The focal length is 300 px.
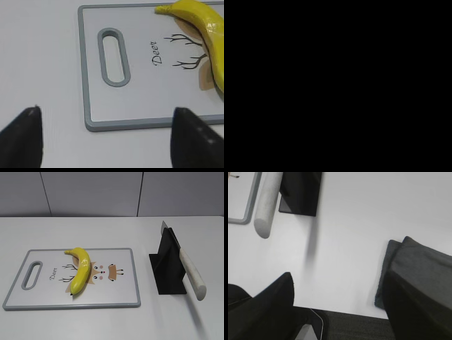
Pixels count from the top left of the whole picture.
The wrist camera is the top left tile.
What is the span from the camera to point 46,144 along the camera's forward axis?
373 mm

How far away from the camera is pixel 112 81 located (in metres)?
0.43

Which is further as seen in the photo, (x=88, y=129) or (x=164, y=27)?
(x=164, y=27)

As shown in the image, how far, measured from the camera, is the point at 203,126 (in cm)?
10.3

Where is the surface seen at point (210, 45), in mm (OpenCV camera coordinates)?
(141, -56, 439)

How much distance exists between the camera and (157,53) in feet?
1.50

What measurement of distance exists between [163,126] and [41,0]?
0.30m

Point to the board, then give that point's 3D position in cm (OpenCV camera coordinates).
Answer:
(162, 108), at (6.5, 3.1, 40.4)

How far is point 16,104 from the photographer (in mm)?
400

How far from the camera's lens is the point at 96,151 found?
37.2cm

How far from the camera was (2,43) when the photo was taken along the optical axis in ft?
1.50

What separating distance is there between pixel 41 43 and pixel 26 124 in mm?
377

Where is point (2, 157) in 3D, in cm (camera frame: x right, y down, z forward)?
(-2.9, 1.9, 8.3)

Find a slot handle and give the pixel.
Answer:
(113,57)

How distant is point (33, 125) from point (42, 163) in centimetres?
27.0

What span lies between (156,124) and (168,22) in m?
0.19

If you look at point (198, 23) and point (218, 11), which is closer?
point (198, 23)

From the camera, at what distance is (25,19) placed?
19.36 inches

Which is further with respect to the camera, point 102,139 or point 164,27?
point 164,27
